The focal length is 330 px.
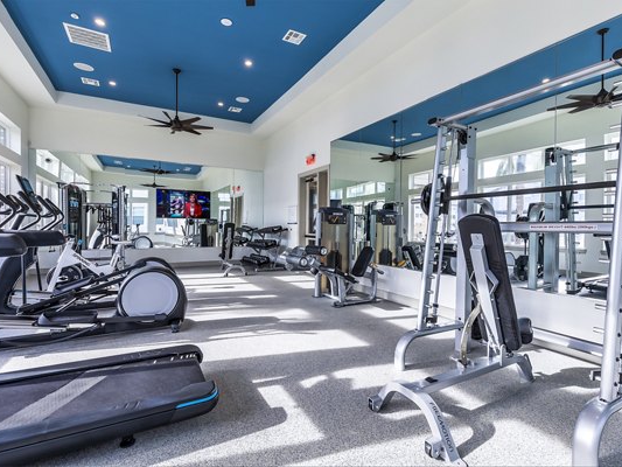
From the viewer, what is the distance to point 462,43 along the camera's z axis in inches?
159

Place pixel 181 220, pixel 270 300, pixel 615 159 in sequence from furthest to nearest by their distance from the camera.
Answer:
pixel 181 220 > pixel 270 300 > pixel 615 159

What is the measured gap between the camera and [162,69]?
6185mm

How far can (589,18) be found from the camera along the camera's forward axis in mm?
2927

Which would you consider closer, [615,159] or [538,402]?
[538,402]

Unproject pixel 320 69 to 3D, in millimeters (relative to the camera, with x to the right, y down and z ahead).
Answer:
(167, -2907, 5932)

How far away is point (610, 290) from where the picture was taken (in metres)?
1.51

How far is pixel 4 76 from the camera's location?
587cm

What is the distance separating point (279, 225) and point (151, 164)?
380cm

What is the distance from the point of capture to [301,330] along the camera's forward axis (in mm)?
3494

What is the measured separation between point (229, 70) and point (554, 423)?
6.62 meters

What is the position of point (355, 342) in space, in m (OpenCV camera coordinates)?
(0.42, 1.03, 3.14)

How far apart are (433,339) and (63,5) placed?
20.0 ft

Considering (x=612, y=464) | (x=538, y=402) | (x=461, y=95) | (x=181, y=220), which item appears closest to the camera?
(x=612, y=464)

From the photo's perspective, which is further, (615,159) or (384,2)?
(384,2)

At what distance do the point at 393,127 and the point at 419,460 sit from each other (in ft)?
15.3

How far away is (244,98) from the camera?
7607 millimetres

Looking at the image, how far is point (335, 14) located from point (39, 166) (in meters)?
7.13

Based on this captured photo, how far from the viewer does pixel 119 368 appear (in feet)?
6.89

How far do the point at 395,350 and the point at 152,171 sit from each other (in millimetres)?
8192

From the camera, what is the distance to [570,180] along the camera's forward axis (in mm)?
3355

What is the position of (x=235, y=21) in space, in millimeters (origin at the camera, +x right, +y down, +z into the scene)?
(-1062, -2972, 4713)

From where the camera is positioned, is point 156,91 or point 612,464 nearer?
point 612,464
